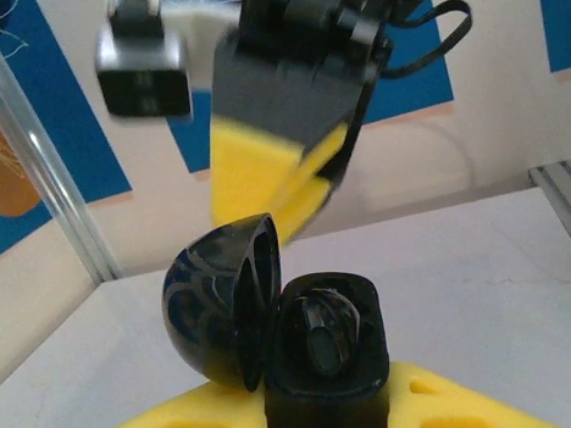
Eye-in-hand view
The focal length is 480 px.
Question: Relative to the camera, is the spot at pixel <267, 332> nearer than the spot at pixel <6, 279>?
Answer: yep

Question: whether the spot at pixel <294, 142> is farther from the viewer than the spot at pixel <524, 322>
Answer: nope

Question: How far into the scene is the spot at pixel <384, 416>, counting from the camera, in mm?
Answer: 70 mm

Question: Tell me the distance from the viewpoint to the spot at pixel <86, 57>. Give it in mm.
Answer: 735 mm

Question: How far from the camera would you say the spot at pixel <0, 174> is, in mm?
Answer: 760 mm

